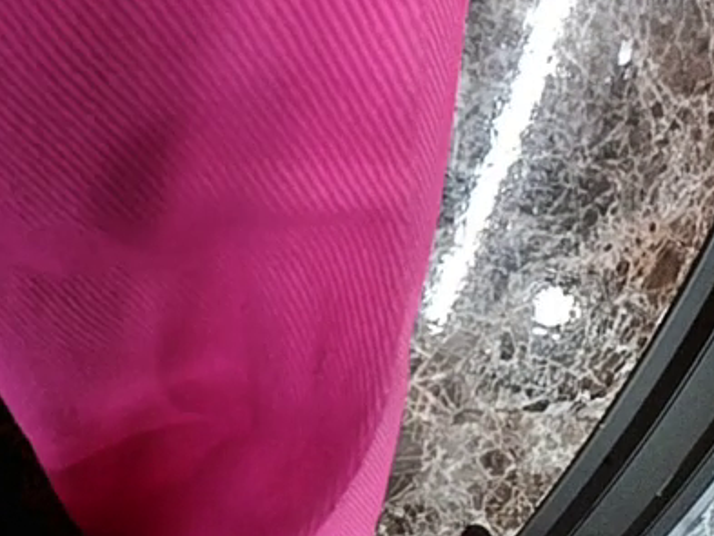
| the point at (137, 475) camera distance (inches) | 4 |
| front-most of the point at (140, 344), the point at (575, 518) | point at (140, 344) |
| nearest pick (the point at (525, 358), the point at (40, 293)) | point at (40, 293) |
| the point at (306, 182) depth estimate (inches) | 3 |
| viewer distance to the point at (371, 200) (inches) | 4 |
